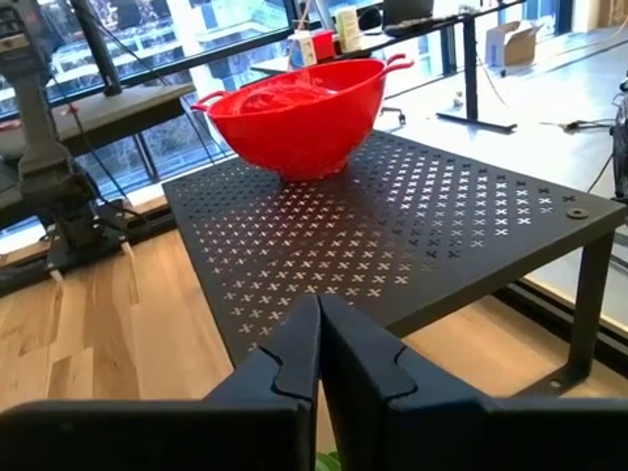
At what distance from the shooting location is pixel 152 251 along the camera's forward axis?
612 mm

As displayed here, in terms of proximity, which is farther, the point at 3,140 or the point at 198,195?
the point at 3,140

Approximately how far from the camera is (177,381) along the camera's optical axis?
37.4 cm

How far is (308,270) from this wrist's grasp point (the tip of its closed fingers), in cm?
13.0

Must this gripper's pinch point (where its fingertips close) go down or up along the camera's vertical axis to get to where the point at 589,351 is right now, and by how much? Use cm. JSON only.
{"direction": "down", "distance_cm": 5.8}

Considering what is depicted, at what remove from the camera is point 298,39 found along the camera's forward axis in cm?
219.8

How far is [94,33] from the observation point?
52.11 inches

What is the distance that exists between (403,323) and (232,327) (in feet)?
0.271

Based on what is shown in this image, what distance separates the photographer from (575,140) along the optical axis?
8.372ft

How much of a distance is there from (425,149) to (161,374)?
30.9 cm

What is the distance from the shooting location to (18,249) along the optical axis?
2.416 ft

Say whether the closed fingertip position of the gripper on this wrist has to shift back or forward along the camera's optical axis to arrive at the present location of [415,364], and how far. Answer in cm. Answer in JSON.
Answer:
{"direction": "back", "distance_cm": 4.1}

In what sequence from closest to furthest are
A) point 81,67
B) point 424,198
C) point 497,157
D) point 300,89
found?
point 424,198, point 300,89, point 497,157, point 81,67

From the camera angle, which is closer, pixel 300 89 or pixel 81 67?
pixel 300 89

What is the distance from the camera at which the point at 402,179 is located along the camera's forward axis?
1.035 feet

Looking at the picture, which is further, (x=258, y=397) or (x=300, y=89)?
(x=300, y=89)

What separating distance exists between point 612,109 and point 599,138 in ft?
1.483

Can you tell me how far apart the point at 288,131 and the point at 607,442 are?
28.5 cm

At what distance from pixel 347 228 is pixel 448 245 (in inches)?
2.58

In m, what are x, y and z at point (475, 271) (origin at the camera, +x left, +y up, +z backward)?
(-0.077, -0.017, -0.208)

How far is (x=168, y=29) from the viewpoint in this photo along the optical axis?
3.227 meters

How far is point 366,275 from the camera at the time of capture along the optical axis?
0.224 meters

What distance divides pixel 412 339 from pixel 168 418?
351 mm

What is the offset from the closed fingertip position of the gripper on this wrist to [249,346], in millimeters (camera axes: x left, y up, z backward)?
(33, -33, -86)

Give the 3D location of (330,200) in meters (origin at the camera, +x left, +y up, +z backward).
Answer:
(-0.011, 0.025, -0.313)

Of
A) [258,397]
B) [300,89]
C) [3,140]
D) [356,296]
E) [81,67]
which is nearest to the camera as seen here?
[258,397]

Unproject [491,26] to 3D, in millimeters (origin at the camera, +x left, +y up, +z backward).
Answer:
(-1600, 1896, -3951)
